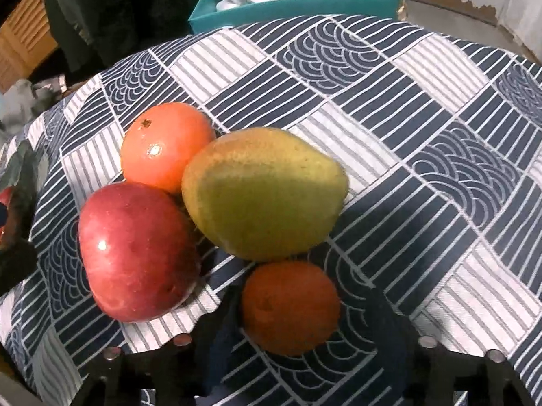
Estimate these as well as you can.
(1) To tow the red apple at x=136, y=240 closer to the centre of the photo, which side of it should the rope be tied to, left or right?
Options: left | right
Solution: right
(2) To make the red apple at x=136, y=240's bounding box enclose the orange at x=290, y=299 as well, do you extend it on the left or right side?
Options: left | right
Solution: right
